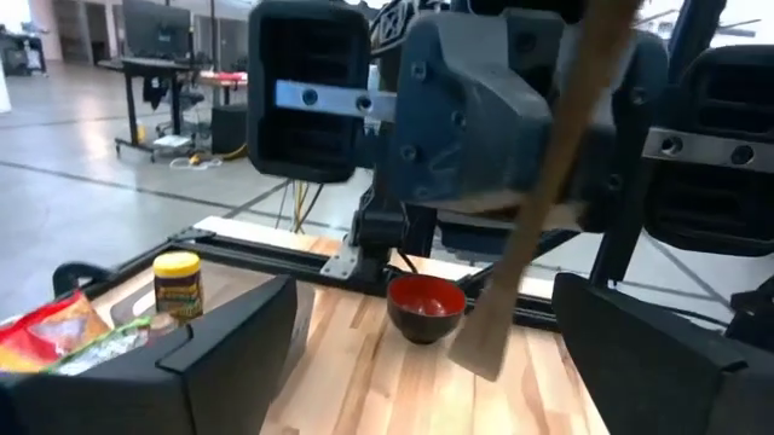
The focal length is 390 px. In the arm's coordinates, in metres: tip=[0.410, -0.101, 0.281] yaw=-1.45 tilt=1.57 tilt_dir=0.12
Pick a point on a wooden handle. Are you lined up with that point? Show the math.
Wooden handle: pixel (532, 230)
Where the gripper would land if lowered vertically: below the image
Error right in the image ≈ 0.026 m
Error up in the image ≈ 0.003 m
Image right, in the arm's axes = (cos(yaw), sin(yaw)) = (cos(-1.45), sin(-1.45)) = (0.121, -0.993)
Image up, in the arm's axes = (-sin(yaw), cos(yaw)) = (0.993, 0.121)
Move = error right × image right + error up × image up = 0.026 × (0.121, -0.993) + 0.003 × (0.993, 0.121) = (0.006, -0.025) m
Target = tip + move = (0.410, -0.101) + (0.006, -0.025) = (0.416, -0.126) m
Distance to move = √(0.006² + (-0.025)²) = 0.026 m
Lined up (within 0.02 m)? 0.026 ≥ 0.02, so no
